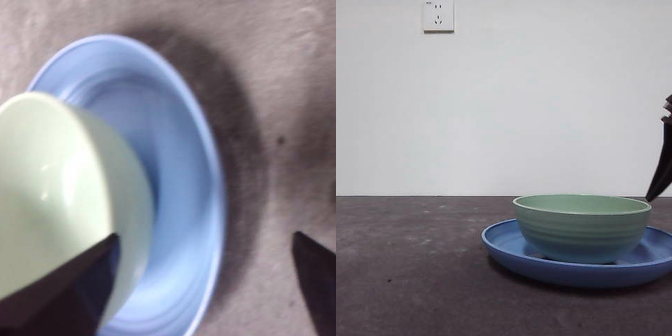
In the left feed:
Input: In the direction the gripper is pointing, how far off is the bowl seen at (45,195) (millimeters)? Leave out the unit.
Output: 98
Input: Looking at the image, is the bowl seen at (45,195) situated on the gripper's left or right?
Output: left
